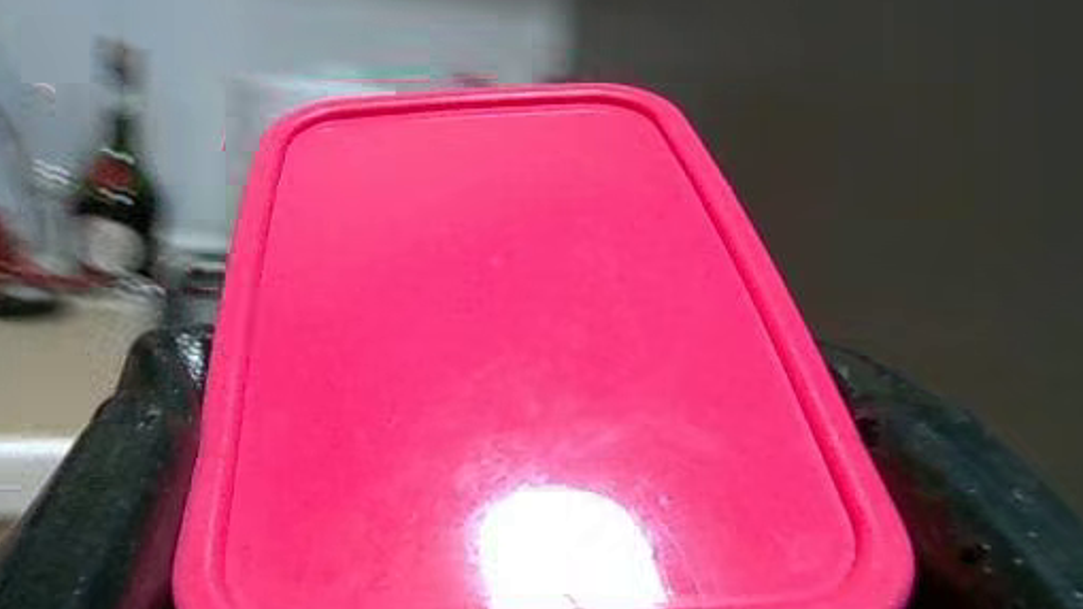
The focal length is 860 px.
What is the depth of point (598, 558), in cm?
6.5
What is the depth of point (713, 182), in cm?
9.6
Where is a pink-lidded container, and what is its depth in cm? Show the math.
Position in the image: (545, 533)
Opposite edges: (197, 460), (866, 456)
Size in pixels = √((866 − 197)² + (460 − 456)²) = 669 px
Physical size ≈ 5.4 cm
Depth = focal length × physical size ÷ size in pixels = 860 × 5.4 ÷ 669 = 6.9 cm
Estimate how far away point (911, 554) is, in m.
0.064
